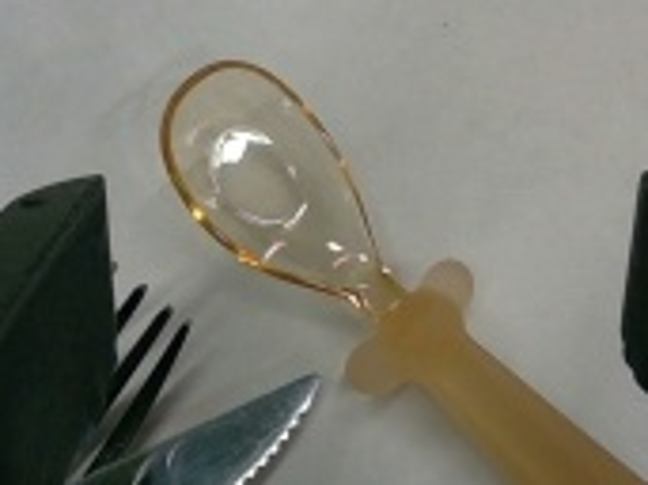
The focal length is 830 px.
### From this vantage point, how far off is the serrated knife located at (x=195, y=471)?
~128 mm

### Is distance camera to the amber spoon located at (x=414, y=323) smaller than 300 mm? True or false?
true

### Give me the depth of the fork located at (x=149, y=380).
~135 mm

### The surface at (x=464, y=123) is how far from the camera?
~157 mm

### At what distance from the camera does the surface at (x=270, y=403) appear?
~133 mm

### What's the depth of the surface at (x=198, y=191) in this frame?
~145 mm

